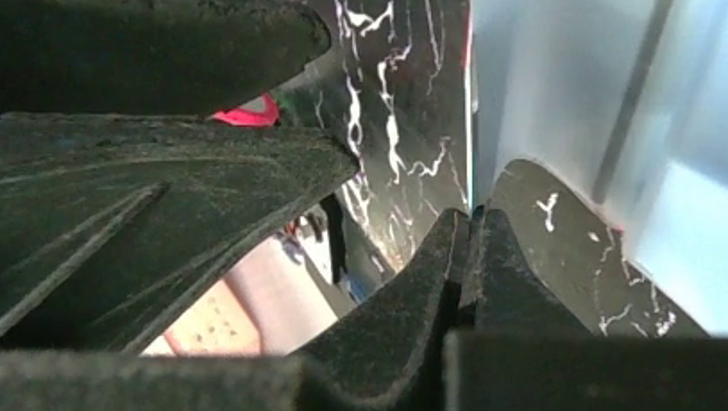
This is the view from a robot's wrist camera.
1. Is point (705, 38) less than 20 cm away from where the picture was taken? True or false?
True
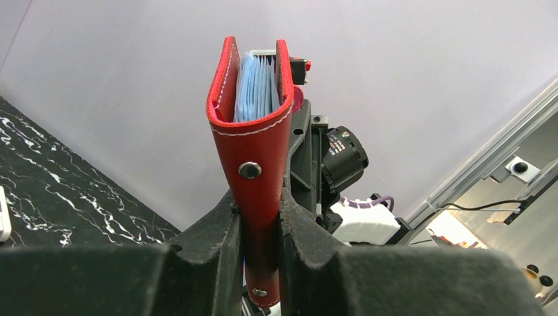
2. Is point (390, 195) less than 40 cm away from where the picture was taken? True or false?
False
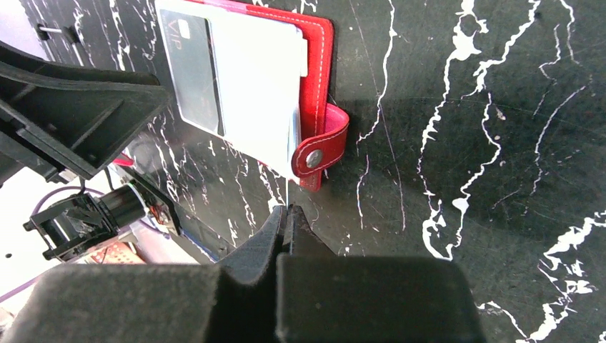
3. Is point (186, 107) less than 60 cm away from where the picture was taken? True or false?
True
